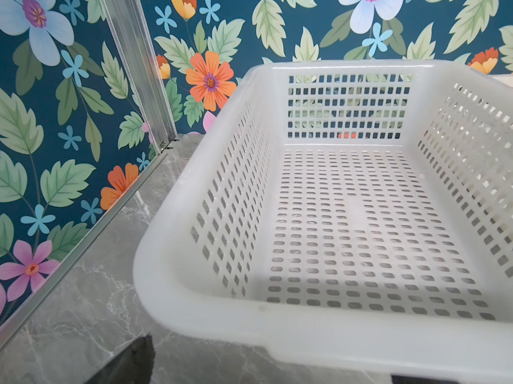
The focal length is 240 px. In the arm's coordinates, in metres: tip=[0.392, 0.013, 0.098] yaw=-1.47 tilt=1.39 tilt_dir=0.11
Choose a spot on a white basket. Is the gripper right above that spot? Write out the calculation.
White basket: pixel (460, 219)
Going straight down, the gripper lands at: (276, 348)
Offset right in the picture ≈ 0.181 m
Offset up in the picture ≈ 0.141 m
Picture right, in the arm's axes = (cos(yaw), sin(yaw)) = (cos(-1.47), sin(-1.47)) = (0.101, -0.995)
Picture up, in the arm's axes = (-sin(yaw), cos(yaw)) = (0.995, 0.101)
Move = offset right × picture right + offset up × picture up = 0.181 × (0.101, -0.995) + 0.141 × (0.995, 0.101) = (0.159, -0.166) m
Goal = tip + move = (0.392, 0.013) + (0.159, -0.166) = (0.551, -0.153) m
Length of the move = √(0.159² + (-0.166)²) = 0.230 m
Lined up (within 0.02 m)? 0.230 ≥ 0.02, so no
